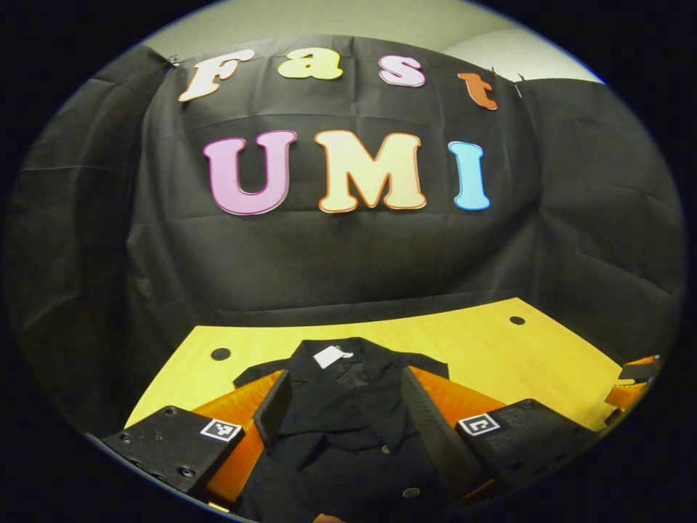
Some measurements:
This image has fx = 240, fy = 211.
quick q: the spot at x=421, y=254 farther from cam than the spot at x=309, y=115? Yes
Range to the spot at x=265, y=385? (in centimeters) 11.0cm
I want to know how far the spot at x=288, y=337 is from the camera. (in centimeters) 53.4cm
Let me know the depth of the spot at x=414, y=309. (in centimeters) 81.1cm
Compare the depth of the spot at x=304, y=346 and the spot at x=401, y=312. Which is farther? The spot at x=401, y=312
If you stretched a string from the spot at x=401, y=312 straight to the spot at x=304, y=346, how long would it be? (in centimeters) 44.4cm
